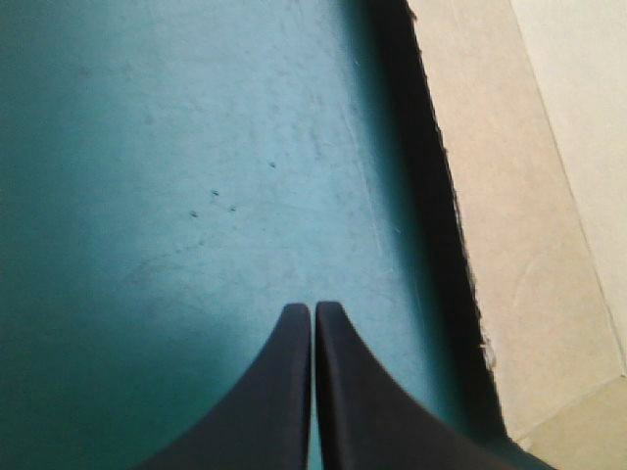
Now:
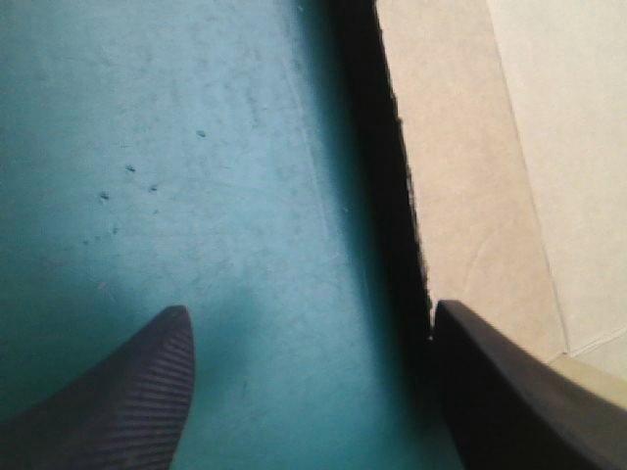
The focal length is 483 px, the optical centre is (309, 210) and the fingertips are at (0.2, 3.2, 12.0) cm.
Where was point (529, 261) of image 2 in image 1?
[579, 282]
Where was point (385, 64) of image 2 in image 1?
[430, 103]
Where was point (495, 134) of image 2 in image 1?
[540, 165]
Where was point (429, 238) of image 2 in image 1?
[476, 254]
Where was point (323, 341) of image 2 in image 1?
[379, 349]
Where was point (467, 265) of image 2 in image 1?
[515, 282]
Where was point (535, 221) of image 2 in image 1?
[585, 246]
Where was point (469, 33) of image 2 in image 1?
[510, 78]
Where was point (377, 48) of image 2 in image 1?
[423, 90]
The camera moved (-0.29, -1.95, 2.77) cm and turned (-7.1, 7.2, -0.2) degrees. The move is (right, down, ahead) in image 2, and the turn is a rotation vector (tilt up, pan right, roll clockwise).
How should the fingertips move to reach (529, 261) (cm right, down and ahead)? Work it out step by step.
Match in image 1: (579, 282)
Lens distortion: small
Corrected for the turn = (579, 282) rotated by (7.1, -7.2, 0.2) degrees = (502, 220)
Parallax in y = 220 - 261 = -41 px
Pixels from centre = 220 - 210 = 10 px
Depth = (focal length * move down - pixels from centre * move ahead) / parallax = (483 * (-1.95) - 10 * 2.77) / (-41) = (-941.85 - 27.7) / (-41) = -969.55 / (-41) = 23.6 cm
Right of the camera: about 10.6 cm
Down from the camera: about 2.5 cm
From the fingertips = (right, down, depth) - fingertips = (10.6, 2.5, 23.6) - (0.2, 3.2, 12.0) = (10.4, -0.7, 11.6) cm
Between the fingers? no
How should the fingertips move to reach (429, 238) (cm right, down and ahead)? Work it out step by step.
Match in image 1: (476, 254)
Lens distortion: small
Corrected for the turn = (476, 254) rotated by (7.1, -7.2, 0.2) degrees = (410, 194)
Parallax in y = 194 - 238 = -44 px
Pixels from centre = 194 - 210 = -16 px
Depth = (focal length * move down - pixels from centre * move ahead) / parallax = (483 * (-1.95) - (-16) * 2.77) / (-44) = (-941.85 - (-44.32)) / (-44) = -897.53 / (-44) = 20.4 cm
Right of the camera = (x - centre x) * depth / focal length = (429 - 309) * 20.4 / 483 = 5.1 cm
Down from the camera = (y - centre y) * depth / focal length = (238 - 210) * 20.4 / 483 = 1.2 cm
From the fingertips = (right, down, depth) - fingertips = (5.1, 1.2, 20.4) - (0.2, 3.2, 12.0) = (4.9, -2.0, 8.4) cm
Between the fingers? no
